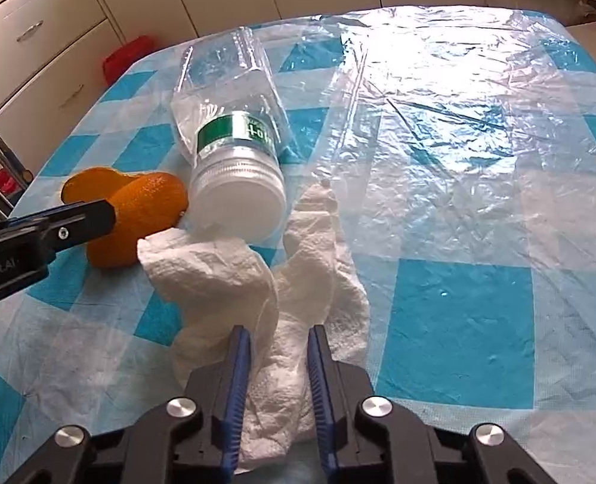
What's the camera depth reading for the crumpled paper towel located at column 280, row 303?
5 inches.
What's the camera depth reading for the point at column 446, row 375?
4 inches.
What's the camera depth reading for the point at column 249, row 41?
8 inches.
What's the camera depth reading for the point at column 515, row 276?
5 inches.
What's the camera depth reading for the point at column 18, row 81?
36 inches.
What's the camera depth reading for the point at column 48, row 46?
39 inches.
